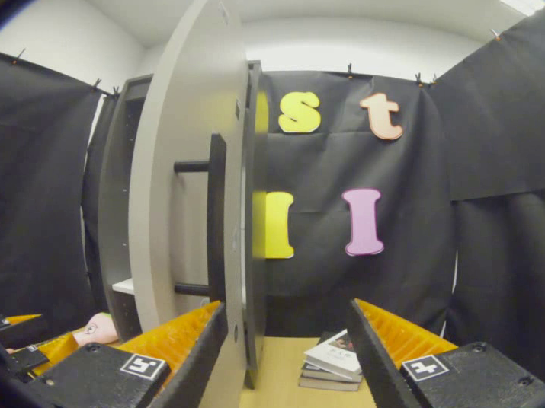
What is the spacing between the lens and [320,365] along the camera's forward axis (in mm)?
560

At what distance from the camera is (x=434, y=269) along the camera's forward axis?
82.3 cm

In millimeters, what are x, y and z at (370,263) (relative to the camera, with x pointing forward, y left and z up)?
(901, -391, -273)

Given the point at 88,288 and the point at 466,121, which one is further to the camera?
the point at 88,288

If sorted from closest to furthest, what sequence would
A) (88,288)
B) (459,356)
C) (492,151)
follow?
1. (459,356)
2. (492,151)
3. (88,288)

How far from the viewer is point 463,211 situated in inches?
29.48

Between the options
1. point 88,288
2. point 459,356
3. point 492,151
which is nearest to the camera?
point 459,356

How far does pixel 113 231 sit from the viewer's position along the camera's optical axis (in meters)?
0.544

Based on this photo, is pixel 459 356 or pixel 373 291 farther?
pixel 373 291

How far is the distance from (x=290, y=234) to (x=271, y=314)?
15.87 inches

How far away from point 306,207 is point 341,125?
0.444 meters

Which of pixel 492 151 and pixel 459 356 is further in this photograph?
pixel 492 151

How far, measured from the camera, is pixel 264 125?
0.691m

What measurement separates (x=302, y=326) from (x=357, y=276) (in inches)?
13.55

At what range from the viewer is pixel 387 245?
2.920 ft

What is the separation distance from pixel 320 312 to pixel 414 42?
1745mm

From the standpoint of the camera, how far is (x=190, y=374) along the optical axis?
0.239ft

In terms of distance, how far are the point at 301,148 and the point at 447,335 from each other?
1193mm

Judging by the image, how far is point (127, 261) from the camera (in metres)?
0.559

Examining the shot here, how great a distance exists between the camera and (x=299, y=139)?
1.016 metres

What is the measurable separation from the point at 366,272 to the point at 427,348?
91.6cm

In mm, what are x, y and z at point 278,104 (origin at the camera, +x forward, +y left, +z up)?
(1044, -23, 521)

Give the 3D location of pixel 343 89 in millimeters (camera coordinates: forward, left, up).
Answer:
(1024, -332, 631)
